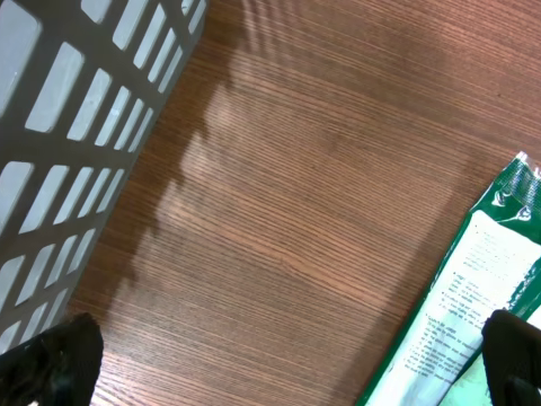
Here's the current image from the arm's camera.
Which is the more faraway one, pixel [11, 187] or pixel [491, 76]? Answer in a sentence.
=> Pixel [491, 76] is further away.
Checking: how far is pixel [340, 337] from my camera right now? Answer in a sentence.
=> It's 25.2 centimeters away.
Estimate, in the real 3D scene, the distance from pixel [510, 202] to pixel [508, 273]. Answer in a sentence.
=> It's about 4.8 centimeters.
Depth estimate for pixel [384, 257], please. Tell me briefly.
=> 25.0 centimeters from the camera.
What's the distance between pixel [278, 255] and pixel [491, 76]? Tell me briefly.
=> Approximately 19.5 centimeters.
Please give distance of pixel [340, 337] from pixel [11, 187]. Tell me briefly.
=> Somewhere around 20.9 centimeters.
